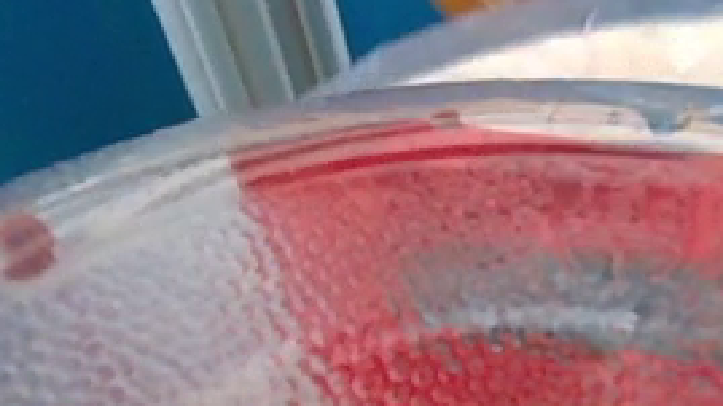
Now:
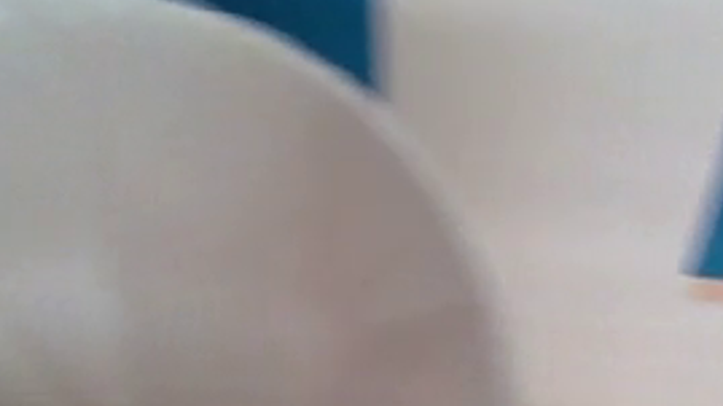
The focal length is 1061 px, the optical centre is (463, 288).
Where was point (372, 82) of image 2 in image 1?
out of view
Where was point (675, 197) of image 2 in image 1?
out of view
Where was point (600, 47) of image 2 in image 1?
out of view
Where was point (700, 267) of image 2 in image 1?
out of view
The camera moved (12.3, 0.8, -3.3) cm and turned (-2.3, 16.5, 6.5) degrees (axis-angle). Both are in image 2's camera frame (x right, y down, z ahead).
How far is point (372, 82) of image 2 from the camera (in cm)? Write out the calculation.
Same point in image 1: out of view, so can't triangulate
Estimated depth ≈ 36.5 cm
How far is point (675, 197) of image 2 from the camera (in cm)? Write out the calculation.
Same point in image 1: out of view, so can't triangulate
Estimated depth ≈ 39.6 cm
